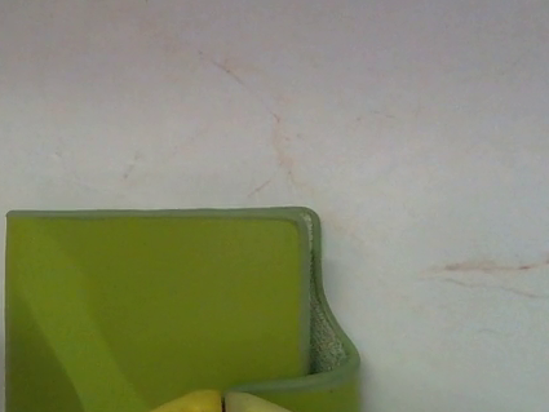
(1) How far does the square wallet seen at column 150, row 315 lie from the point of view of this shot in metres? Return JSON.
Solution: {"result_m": 0.101}
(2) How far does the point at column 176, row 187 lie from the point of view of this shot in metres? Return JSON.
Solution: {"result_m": 0.117}
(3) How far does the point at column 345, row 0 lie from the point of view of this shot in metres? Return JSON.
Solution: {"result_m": 0.106}
